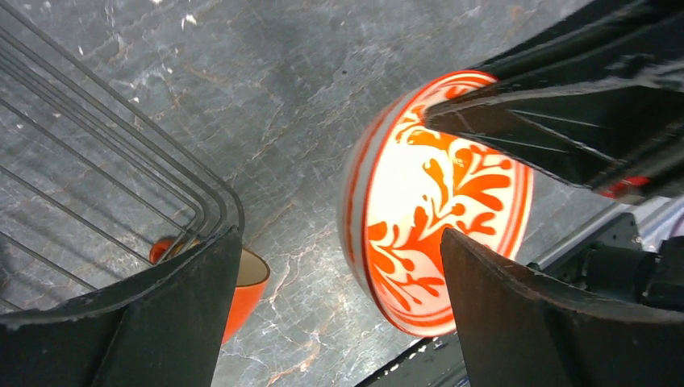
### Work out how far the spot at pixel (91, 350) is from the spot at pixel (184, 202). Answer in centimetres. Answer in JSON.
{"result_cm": 21.0}

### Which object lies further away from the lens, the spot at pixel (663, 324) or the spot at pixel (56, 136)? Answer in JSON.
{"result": "spot at pixel (56, 136)"}

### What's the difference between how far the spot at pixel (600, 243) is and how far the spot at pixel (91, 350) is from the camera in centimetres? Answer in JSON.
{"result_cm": 35.9}

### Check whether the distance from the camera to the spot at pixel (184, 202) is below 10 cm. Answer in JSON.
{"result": false}

